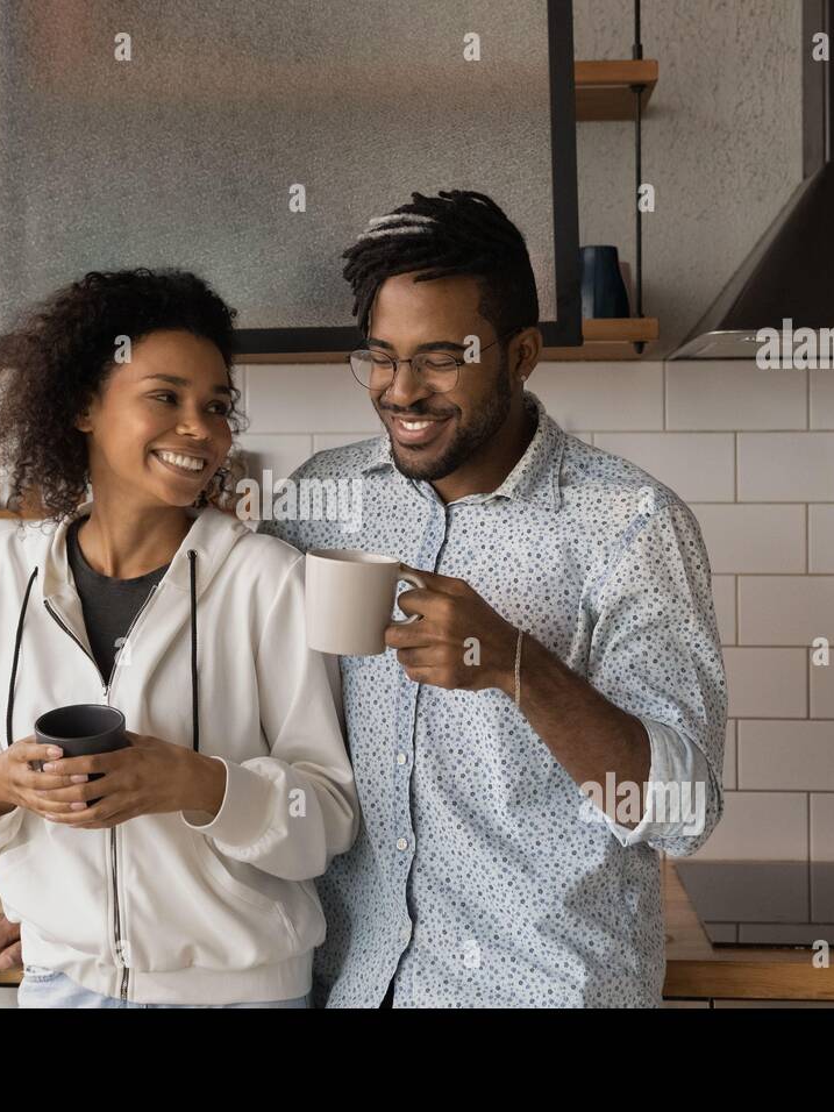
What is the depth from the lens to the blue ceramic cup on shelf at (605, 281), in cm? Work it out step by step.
Opposite edges: (602, 245), (606, 319)
True size across the line of sight ≈ 11.4 cm
Apparent size = √((606 - 602)² + (319 - 245)²) = 74 px
Focal length ≈ 1390 px
Depth = focal length × true size / apparent size = 1390 × 11.4 / 74 = 214.1 cm
